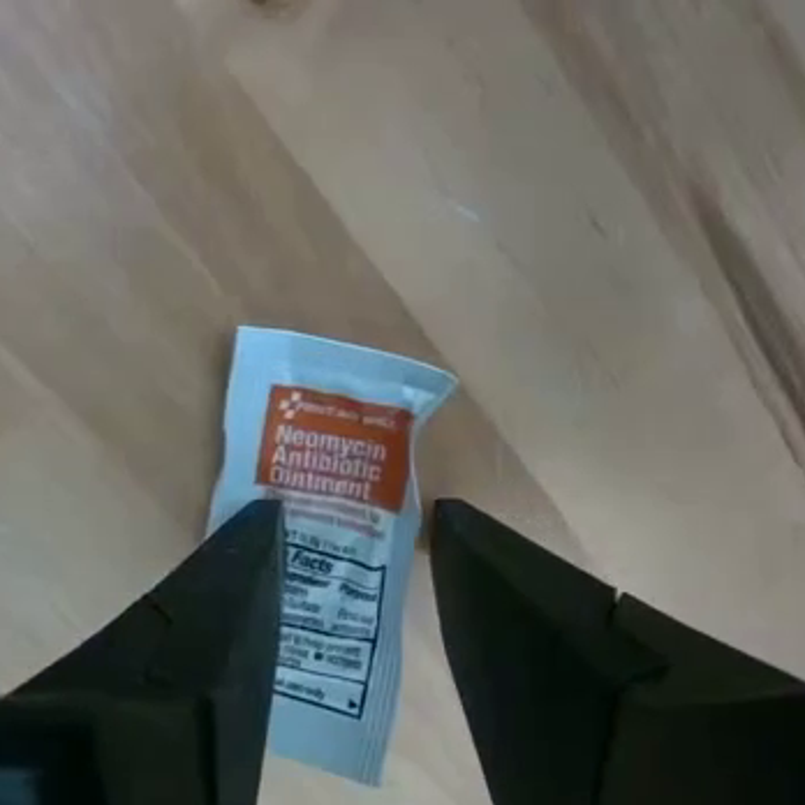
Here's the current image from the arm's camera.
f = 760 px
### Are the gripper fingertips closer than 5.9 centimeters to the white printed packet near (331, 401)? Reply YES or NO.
YES

